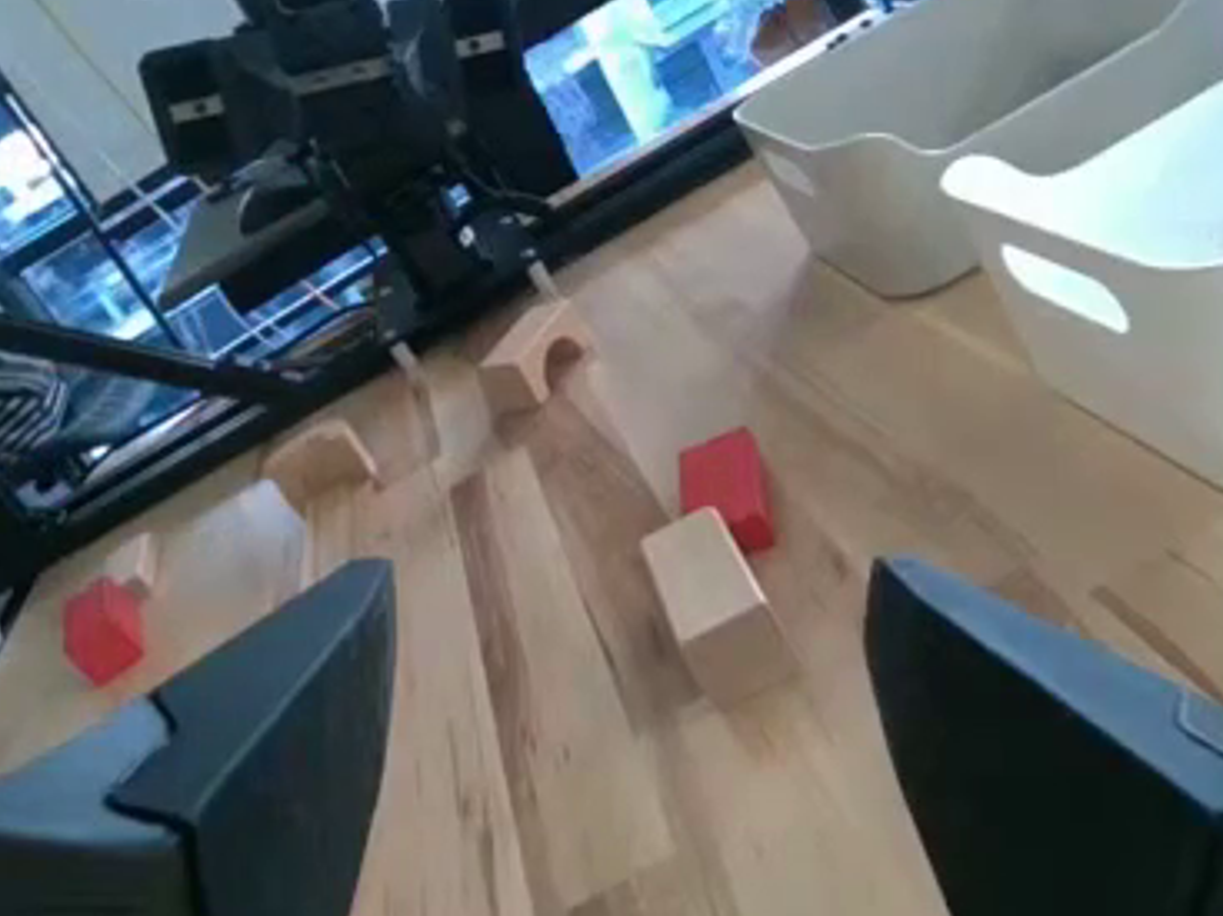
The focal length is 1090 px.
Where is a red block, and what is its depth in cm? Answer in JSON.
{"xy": [101, 614], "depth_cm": 57.2}
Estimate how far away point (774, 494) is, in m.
0.41
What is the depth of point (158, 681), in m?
0.53
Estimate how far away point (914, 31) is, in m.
0.57
